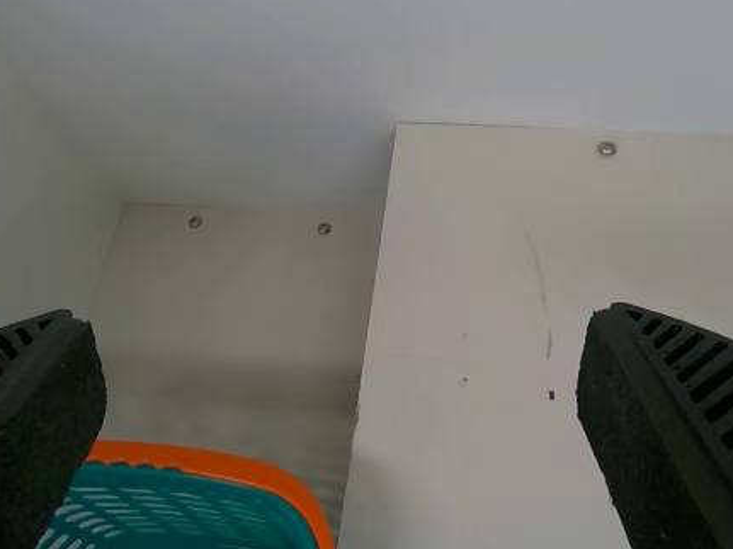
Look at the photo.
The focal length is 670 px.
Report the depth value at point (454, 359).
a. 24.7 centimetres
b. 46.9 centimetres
b.
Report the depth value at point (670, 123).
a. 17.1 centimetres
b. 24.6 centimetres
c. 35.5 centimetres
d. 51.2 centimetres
d.
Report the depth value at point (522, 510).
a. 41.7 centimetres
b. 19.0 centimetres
a.
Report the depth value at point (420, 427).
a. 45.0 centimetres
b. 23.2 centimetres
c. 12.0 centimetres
a.
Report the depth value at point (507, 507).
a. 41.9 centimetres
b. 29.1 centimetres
a.
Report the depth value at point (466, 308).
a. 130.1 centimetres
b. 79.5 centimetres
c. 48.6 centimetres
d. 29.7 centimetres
c.
